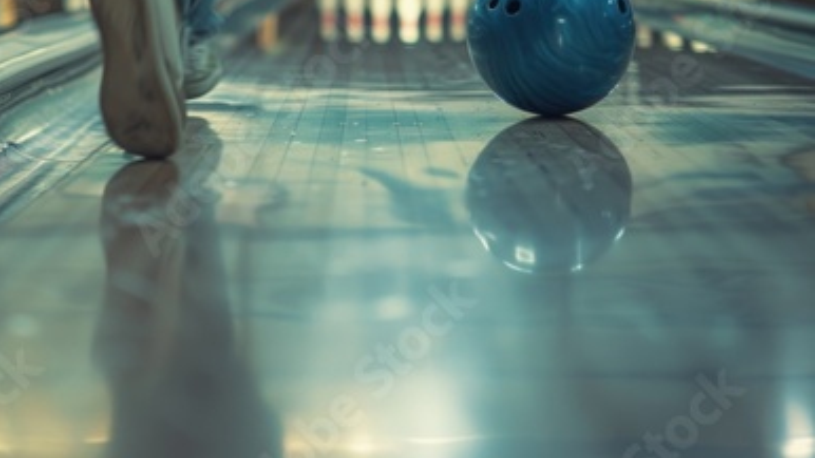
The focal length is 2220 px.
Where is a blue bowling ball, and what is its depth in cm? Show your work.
Pixel: (552, 32)
Opposite edges: (469, 22), (634, 43)
Size in the image = √((634 − 469)² + (43 − 22)²) = 166 px
True size ≈ 25.8 cm
Depth = focal length × true size / size in the image = 2220 × 25.8 / 166 = 345.0 cm
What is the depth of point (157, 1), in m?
2.794
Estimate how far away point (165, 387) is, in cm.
219.3
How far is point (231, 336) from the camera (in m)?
2.309
